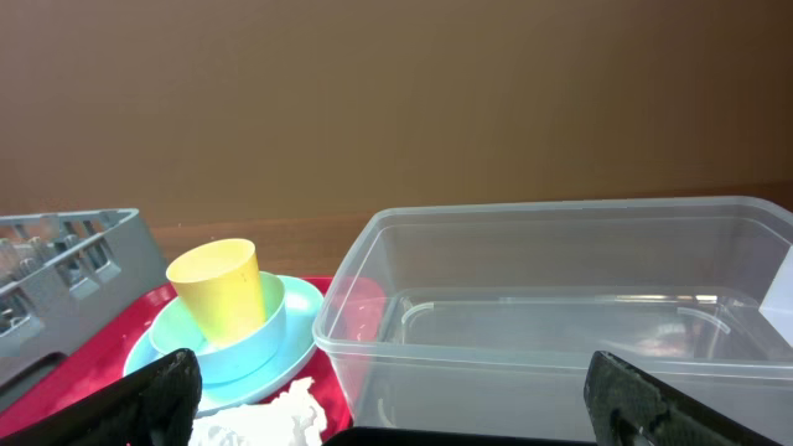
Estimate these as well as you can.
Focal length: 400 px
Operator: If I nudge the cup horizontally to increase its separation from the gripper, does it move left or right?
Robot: left
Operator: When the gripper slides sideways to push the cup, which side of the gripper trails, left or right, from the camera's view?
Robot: right
